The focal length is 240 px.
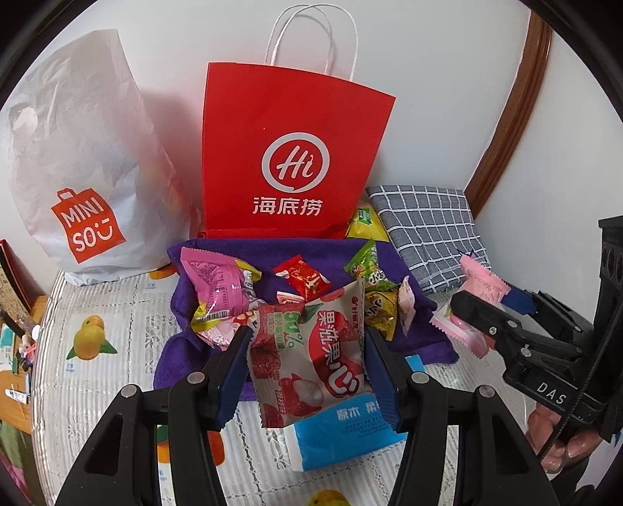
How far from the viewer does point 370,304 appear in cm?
28.5

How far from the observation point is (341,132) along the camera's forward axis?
25.2 centimetres

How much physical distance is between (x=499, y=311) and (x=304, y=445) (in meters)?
0.172

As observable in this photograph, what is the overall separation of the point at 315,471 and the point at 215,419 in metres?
0.197

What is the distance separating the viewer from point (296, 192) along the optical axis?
0.997 ft

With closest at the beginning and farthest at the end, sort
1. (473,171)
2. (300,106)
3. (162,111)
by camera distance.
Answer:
(300,106)
(162,111)
(473,171)

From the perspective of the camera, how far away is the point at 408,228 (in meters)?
0.424

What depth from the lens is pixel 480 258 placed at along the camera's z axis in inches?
19.08

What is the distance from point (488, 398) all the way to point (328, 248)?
13.00 inches

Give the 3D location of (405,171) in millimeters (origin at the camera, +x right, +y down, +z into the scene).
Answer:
(219, -220, 468)

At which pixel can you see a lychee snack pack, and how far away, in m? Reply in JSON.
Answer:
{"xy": [311, 350], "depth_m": 0.103}

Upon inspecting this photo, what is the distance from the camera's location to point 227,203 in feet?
0.949

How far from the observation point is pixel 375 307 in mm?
286

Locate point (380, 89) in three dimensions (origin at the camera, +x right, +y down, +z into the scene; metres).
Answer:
(0.126, -0.313, 0.312)

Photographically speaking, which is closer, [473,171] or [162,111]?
[162,111]

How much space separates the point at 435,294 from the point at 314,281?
24.3cm

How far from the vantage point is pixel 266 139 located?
237mm

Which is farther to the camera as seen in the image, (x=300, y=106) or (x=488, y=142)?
(x=488, y=142)
